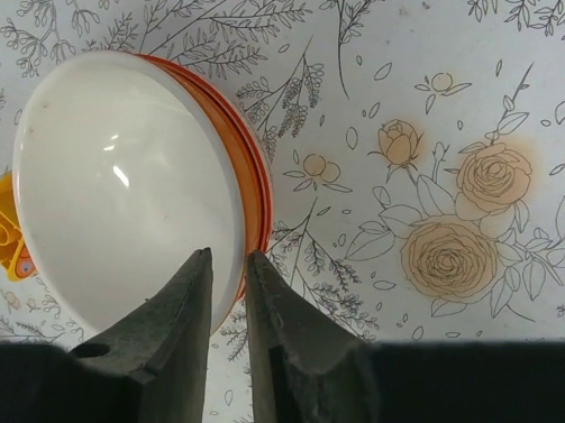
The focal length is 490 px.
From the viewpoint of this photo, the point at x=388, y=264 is 23.1 cm away.
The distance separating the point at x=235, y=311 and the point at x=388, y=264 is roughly 8.8 cm.
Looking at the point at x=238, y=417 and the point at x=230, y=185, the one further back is the point at x=238, y=417.
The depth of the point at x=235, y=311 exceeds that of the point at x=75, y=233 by 5.5 cm.
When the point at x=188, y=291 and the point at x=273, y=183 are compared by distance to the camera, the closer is the point at x=188, y=291.
